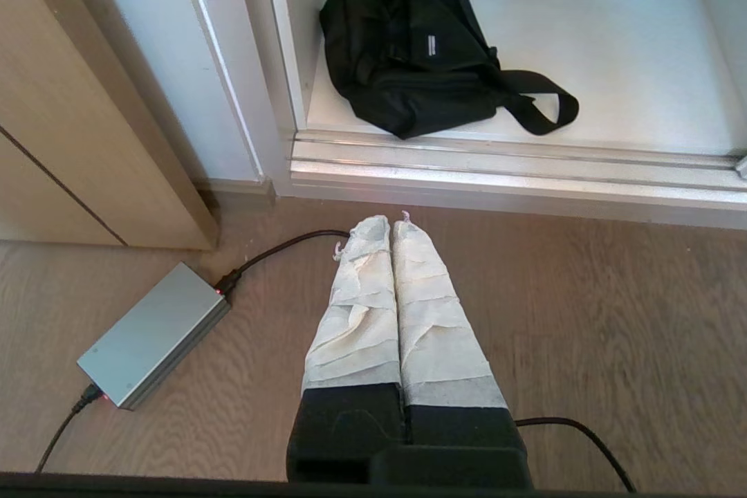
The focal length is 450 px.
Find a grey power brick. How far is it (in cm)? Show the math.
Position in the image: (151, 336)
Endpoints: (99, 391), (207, 283)
Apparent size = √((207 − 99)² + (391 − 283)²) = 153 px
Real size ≈ 21.9 cm
Depth = focal length × real size / apparent size = 450 × 21.9 / 153 = 64.4 cm
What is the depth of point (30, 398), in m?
0.710
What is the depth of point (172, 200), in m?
0.621
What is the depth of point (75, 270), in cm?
80.0
